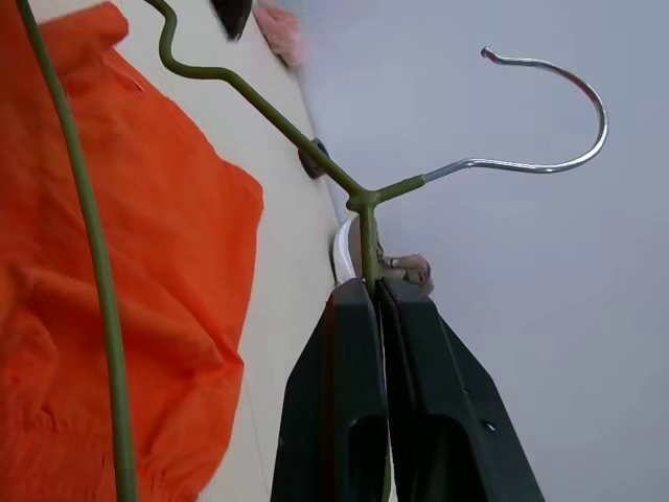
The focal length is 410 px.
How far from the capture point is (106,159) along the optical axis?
0.25 m

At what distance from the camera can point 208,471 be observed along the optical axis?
238 mm

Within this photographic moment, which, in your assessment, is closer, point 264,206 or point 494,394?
point 494,394

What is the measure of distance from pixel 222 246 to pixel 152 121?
0.11 m

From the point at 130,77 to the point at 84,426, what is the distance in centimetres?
24.4

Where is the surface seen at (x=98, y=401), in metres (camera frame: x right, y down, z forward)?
(-0.102, 0.067, 0.182)

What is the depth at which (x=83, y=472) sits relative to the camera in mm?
165

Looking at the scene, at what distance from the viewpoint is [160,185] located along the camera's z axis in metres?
0.29

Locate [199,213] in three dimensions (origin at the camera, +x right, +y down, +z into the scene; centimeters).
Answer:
(-10.3, -3.0, 32.9)

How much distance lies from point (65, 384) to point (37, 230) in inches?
2.95

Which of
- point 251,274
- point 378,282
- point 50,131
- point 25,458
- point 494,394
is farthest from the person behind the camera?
point 251,274

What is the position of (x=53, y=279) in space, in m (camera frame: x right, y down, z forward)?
(-0.125, 0.013, 0.187)

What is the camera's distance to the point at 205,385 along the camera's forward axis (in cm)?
25.4

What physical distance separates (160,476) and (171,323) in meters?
0.08

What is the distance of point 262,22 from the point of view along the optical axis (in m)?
0.73

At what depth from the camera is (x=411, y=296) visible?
0.268 ft

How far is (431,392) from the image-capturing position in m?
0.06

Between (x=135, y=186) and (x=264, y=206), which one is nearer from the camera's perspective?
(x=135, y=186)

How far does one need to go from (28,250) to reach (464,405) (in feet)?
0.68

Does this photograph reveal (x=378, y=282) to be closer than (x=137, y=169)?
Yes

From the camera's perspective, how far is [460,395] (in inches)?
2.42

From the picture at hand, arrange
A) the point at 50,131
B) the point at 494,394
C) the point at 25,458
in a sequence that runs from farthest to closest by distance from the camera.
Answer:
the point at 50,131 > the point at 25,458 > the point at 494,394

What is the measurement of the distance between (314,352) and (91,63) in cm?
27.9
